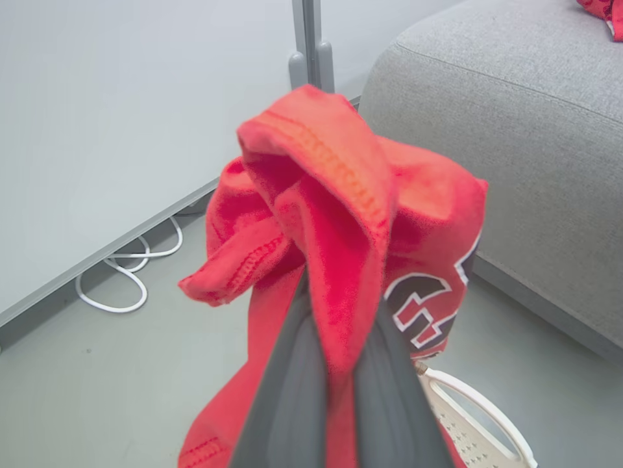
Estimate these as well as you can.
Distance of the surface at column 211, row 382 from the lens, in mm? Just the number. 477
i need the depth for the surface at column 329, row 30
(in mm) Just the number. 635
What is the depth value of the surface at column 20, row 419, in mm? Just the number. 469
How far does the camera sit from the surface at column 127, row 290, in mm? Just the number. 589
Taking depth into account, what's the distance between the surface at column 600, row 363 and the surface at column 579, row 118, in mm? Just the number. 375
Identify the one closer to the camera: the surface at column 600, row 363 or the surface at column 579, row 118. surface at column 579, row 118
